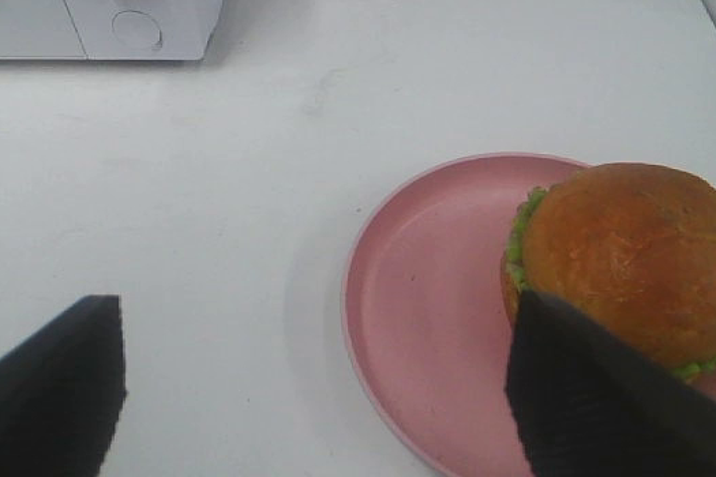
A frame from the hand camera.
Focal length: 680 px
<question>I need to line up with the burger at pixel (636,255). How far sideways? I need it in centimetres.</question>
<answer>right 14.2 centimeters</answer>
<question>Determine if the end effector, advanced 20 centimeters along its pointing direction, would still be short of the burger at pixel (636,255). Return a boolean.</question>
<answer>false</answer>
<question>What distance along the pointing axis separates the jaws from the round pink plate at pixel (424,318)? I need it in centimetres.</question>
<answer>about 23.1 centimeters</answer>
